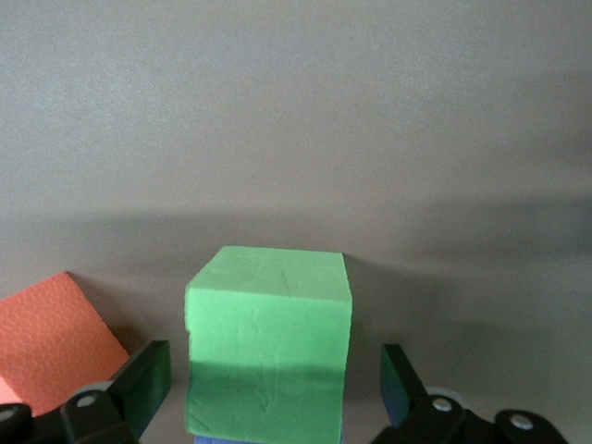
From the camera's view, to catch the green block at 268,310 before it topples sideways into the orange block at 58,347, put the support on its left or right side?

left

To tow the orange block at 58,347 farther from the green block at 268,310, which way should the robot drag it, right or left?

left

